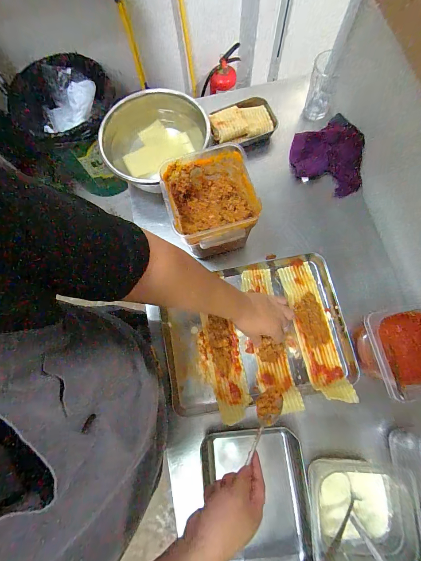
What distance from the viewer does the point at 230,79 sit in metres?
1.239

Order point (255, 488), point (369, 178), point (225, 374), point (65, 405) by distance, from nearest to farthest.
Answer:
point (65, 405) → point (255, 488) → point (225, 374) → point (369, 178)

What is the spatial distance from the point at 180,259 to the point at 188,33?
144.3 cm

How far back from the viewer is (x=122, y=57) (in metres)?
1.211

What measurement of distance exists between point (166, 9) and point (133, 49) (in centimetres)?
21.3

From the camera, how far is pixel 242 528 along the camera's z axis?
34.4cm

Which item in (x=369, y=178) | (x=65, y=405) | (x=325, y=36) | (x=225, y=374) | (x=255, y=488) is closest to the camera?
(x=65, y=405)

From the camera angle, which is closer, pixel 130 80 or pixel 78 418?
pixel 78 418

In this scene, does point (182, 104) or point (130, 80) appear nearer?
point (182, 104)

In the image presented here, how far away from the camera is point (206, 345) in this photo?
605 millimetres

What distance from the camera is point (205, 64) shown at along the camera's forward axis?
4.728 ft

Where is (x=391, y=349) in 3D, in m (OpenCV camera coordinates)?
(0.373, 0.142, 0.548)

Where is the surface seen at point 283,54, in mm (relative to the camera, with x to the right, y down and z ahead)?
(364, -1129, 1326)

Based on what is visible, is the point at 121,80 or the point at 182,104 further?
the point at 121,80

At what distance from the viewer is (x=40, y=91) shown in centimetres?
115.8

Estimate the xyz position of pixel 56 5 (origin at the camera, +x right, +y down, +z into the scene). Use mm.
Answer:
(-590, -1057, 1021)

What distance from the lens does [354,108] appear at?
665mm

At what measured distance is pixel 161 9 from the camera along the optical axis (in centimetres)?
117.5

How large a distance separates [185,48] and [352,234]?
132.5 cm

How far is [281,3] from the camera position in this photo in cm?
114.7

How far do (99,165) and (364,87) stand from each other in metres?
1.113

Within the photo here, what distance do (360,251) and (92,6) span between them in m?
1.358

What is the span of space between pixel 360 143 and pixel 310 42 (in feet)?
3.475
